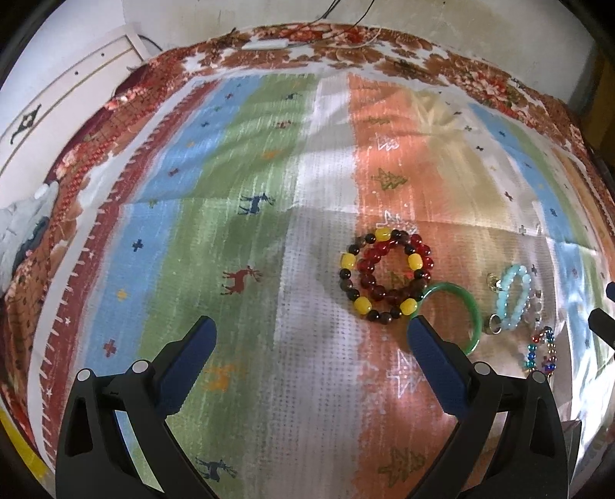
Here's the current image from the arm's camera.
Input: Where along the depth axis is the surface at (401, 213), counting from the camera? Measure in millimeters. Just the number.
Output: 230
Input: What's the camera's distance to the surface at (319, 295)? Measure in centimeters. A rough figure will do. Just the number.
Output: 19
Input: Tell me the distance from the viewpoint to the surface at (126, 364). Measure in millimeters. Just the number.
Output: 146
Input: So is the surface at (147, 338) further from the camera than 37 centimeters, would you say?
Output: No
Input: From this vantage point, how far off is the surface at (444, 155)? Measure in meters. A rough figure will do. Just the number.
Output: 0.28
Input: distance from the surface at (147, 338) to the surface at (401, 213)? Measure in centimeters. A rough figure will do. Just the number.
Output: 27
